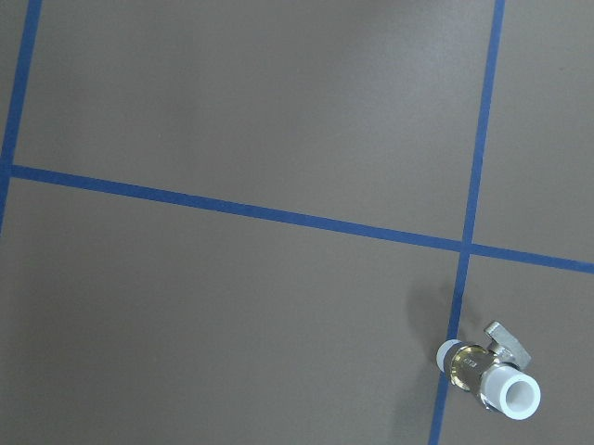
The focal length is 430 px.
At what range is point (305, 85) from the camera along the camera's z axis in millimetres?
379

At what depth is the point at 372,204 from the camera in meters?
0.390

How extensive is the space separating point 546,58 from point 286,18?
25.2 centimetres

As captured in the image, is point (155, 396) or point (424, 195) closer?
point (155, 396)

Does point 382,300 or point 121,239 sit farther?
point 382,300

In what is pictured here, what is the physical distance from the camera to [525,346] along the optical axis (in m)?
0.415

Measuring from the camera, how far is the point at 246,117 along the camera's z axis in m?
0.372

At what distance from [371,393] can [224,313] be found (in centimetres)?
15.3

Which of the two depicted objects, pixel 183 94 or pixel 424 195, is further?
pixel 424 195

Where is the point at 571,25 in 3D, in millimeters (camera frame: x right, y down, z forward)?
(266, -193, 415)

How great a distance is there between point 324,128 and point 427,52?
0.395 feet

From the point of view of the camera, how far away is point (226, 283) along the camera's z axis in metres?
0.372

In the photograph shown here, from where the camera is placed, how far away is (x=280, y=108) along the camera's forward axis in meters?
0.376

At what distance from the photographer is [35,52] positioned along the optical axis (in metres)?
0.347

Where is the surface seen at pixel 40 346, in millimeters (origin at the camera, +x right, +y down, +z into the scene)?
(-210, 100, 351)

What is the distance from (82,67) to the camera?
1.156 ft

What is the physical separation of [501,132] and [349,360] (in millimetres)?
257

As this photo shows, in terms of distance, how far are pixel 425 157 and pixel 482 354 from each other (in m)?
0.178

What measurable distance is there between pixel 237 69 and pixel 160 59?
64 mm

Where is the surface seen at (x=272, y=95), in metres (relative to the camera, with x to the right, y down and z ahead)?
(-0.021, -0.112, 0.375)

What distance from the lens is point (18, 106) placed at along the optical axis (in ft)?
1.134
